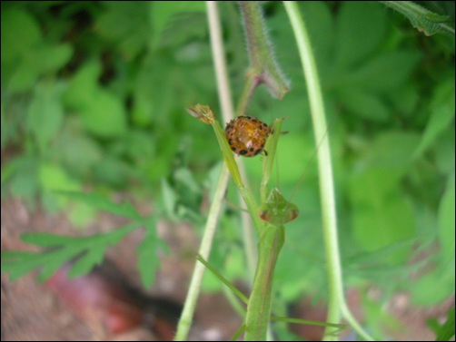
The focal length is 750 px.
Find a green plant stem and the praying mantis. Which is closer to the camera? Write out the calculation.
Green plant stem: at (246, 96), depth ≈ 14.0 cm
Praying mantis: at (263, 228), depth ≈ 11.6 cm
Depths: 11.6 < 14.0
Closer to the camera: praying mantis
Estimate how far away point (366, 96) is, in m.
0.204
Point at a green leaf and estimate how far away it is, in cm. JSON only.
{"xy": [104, 204], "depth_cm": 16.1}
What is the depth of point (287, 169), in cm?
20.7
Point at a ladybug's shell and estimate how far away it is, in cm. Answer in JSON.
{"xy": [246, 135], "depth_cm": 11.6}
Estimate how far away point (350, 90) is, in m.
0.206
